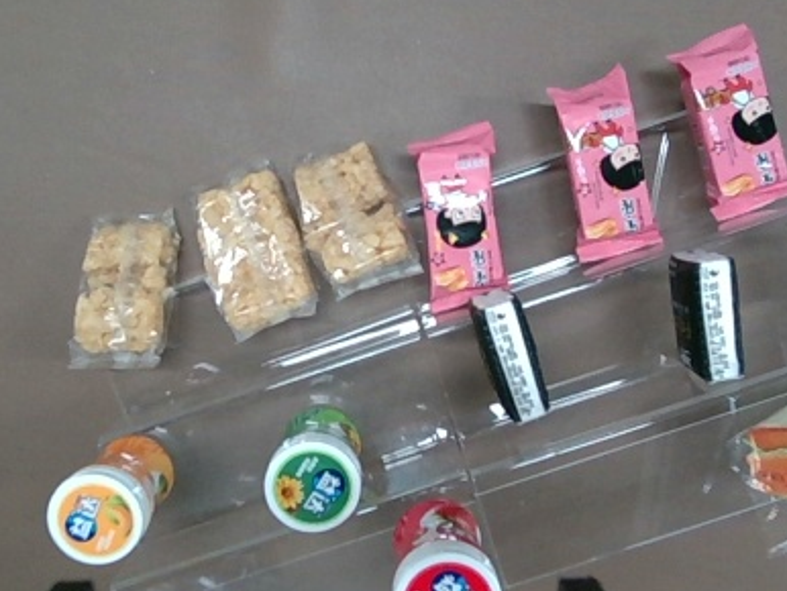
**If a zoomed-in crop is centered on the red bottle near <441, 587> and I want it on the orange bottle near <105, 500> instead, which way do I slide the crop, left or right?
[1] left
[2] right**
[1] left

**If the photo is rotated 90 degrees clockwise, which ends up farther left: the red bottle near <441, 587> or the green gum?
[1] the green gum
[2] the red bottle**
[2] the red bottle

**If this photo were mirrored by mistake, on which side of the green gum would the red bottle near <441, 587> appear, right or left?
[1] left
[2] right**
[1] left

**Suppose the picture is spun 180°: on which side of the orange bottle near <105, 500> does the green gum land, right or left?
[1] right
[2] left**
[2] left

